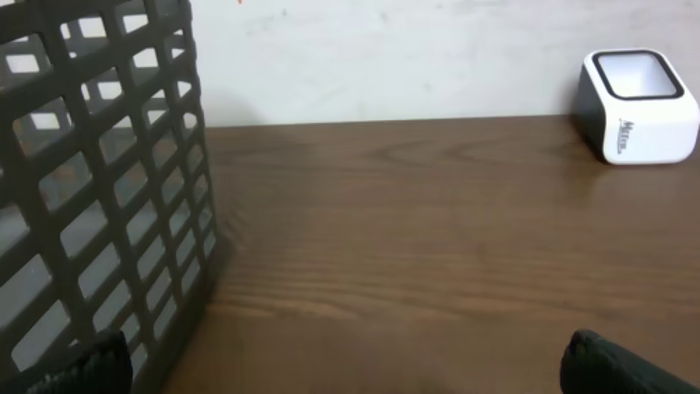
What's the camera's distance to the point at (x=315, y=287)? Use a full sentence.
Along the camera's viewing axis, the point at (x=315, y=287) is 352 millimetres out.
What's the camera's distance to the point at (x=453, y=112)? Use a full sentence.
Along the camera's viewing axis, the point at (x=453, y=112) is 608 millimetres out.
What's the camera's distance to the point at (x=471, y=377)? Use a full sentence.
Along the camera's viewing axis, the point at (x=471, y=377) is 278 millimetres out.
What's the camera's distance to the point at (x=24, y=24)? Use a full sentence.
Along the camera's viewing axis, the point at (x=24, y=24) is 144 millimetres out.
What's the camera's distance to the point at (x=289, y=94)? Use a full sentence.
Along the camera's viewing axis, the point at (x=289, y=94) is 614 millimetres out.
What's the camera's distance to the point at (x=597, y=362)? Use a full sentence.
Along the camera's viewing axis, the point at (x=597, y=362) is 83 millimetres out.
